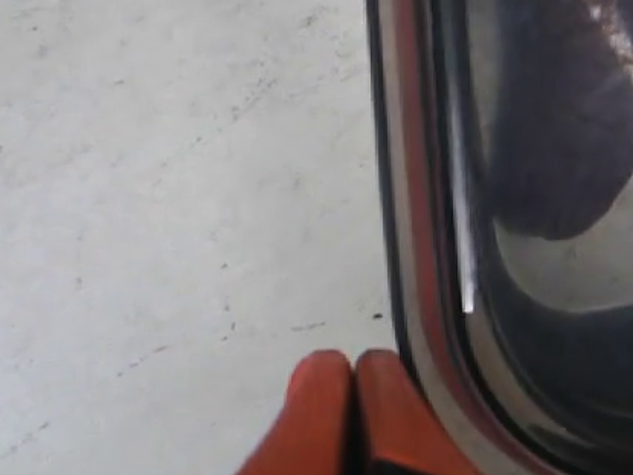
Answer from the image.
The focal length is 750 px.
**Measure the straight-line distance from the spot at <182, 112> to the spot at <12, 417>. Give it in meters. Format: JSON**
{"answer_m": 0.090}

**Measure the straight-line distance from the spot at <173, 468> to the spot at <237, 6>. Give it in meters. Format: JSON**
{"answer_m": 0.120}

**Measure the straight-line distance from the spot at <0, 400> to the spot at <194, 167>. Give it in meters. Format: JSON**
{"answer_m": 0.078}

